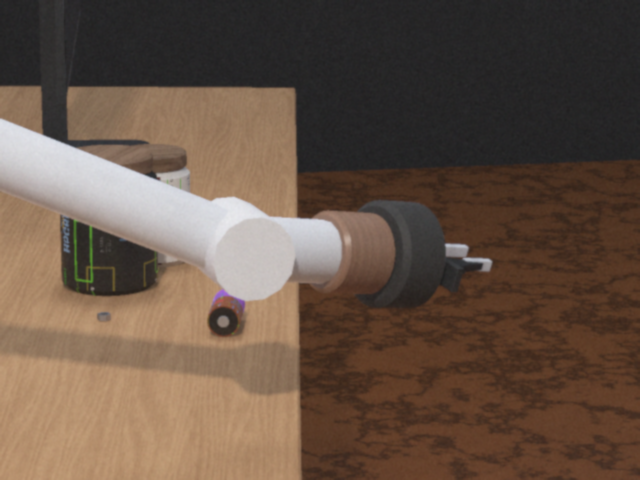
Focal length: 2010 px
Taking 1m as the threshold, is the battery at [225, 314] beyond it from the camera? Reply YES or NO.
=> YES
Which of the surface at [579, 216] and the surface at [224, 318] is the camera farther from?
=> the surface at [579, 216]
What distance is the surface at [417, 44] from the camera at?
=> 5.40m
Please estimate how far the surface at [417, 44] lies from the battery at [225, 314].
=> 3.89m
If you stretched a string from the surface at [307, 243] straight to the surface at [340, 247], how long would it be?
=> 0.03m
